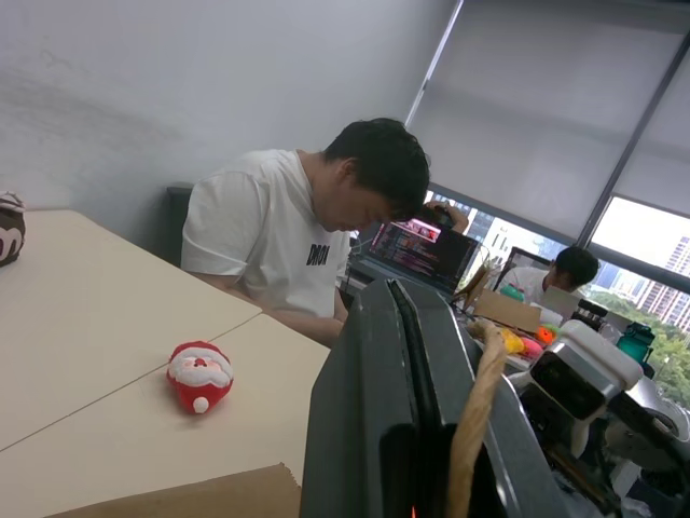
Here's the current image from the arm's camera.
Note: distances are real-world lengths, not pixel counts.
I'm wondering how far point 314,302 is from point 350,165.
Going straight from point 350,165 to point 314,302 covers 34 cm.

Tell me the distance from the viewpoint to point 50,78.
Seen from the camera, point 50,78 lies at a depth of 66 cm.

Depth of point 388,173 from the viewer?
The scene depth at point 388,173 is 82 cm.

I'd like the distance from the camera to point 306,214.
The range from the camera to point 306,214 is 93 cm.

Let me know the depth of point 314,302.
The distance between the lens and point 314,302 is 100 cm.

Could you estimate how far point 163,124 is from the camera?
Point 163,124 is at a depth of 92 cm.

In the actual world, point 120,147 is how far from point 306,214?
Point 120,147 and point 306,214 are 39 cm apart.

